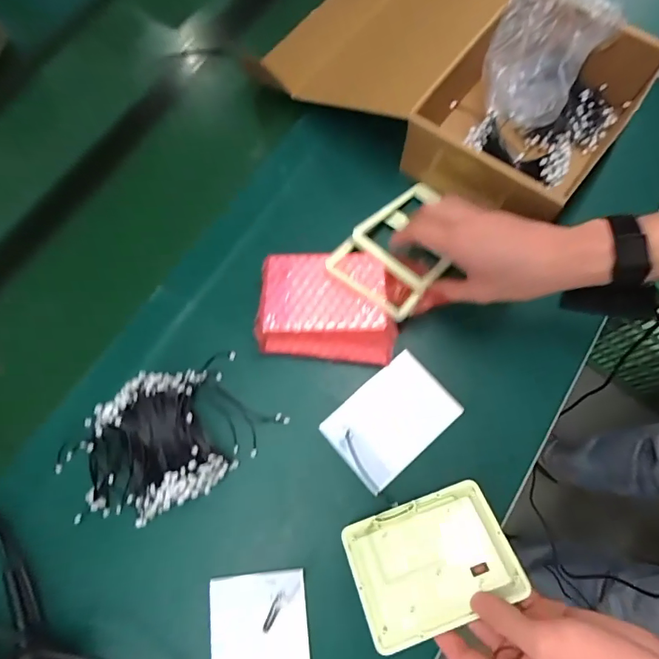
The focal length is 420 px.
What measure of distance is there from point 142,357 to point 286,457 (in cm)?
19.5

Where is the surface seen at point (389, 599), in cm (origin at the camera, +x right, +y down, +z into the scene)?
(5.0, 22.5, 35.2)

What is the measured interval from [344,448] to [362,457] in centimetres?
2.0

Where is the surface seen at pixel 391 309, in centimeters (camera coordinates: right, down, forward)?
(6.3, -2.1, 42.8)

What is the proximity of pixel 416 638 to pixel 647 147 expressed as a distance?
0.63 m

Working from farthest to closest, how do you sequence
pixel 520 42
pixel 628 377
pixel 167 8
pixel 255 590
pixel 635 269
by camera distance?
pixel 628 377 → pixel 167 8 → pixel 520 42 → pixel 255 590 → pixel 635 269

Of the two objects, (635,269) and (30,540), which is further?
(30,540)

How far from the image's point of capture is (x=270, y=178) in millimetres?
552

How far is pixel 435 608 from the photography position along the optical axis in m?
0.35

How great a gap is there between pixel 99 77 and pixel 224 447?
59.3 centimetres

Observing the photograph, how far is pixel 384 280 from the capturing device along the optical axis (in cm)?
44.2

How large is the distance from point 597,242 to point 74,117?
729 millimetres

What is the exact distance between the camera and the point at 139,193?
562 millimetres

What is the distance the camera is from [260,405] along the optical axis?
45.0cm

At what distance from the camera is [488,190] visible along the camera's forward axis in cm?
50.9

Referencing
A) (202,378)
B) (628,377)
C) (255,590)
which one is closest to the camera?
(255,590)

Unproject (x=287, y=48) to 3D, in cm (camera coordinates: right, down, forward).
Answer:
(-5.6, -37.6, 56.8)

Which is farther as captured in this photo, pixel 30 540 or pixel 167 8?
pixel 167 8

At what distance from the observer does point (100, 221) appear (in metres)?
0.55

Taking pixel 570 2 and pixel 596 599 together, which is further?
pixel 596 599

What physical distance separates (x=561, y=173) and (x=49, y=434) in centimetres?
62.1

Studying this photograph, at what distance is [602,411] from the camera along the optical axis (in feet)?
3.87

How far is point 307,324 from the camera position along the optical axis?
43.4 cm
